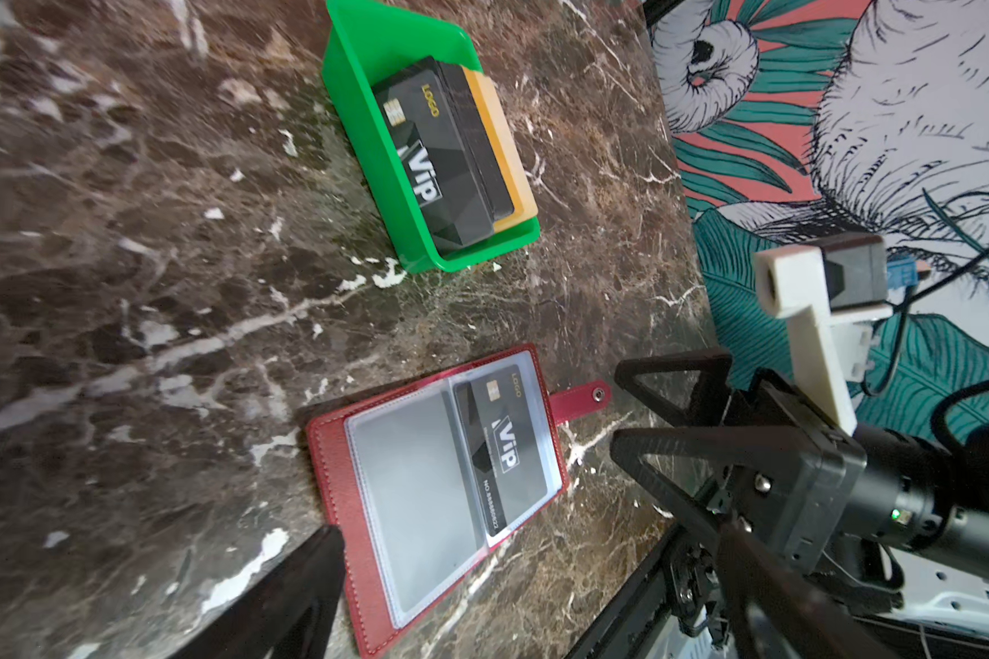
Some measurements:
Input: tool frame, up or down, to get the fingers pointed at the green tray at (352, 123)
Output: You'd move up.
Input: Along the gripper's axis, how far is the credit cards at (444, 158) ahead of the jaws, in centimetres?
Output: 16.4 cm along the approach axis.
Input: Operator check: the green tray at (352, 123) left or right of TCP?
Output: Left!
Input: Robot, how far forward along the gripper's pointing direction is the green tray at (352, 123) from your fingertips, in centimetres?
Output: The green tray at (352, 123): 16.3 cm.
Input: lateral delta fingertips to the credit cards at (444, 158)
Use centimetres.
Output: Estimate: 4.2 cm left.
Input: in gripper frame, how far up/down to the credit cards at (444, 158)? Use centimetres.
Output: Shift 7.1 cm up.
